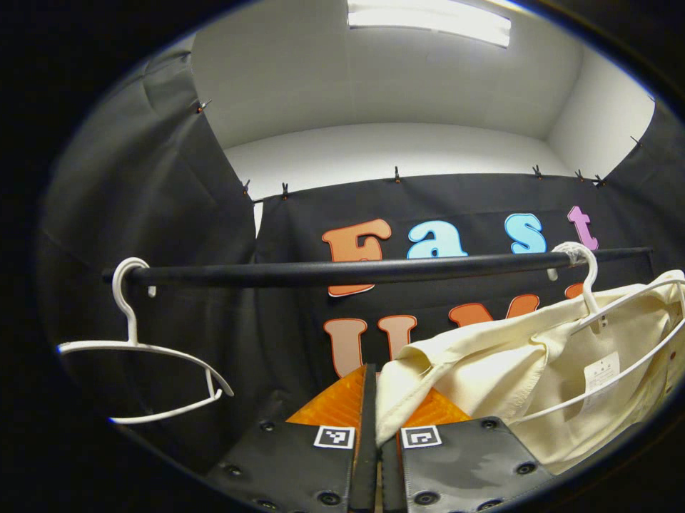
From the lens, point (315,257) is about 87.4 cm away.
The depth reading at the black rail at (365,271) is 14.4 cm.
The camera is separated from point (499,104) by 130.6 cm.
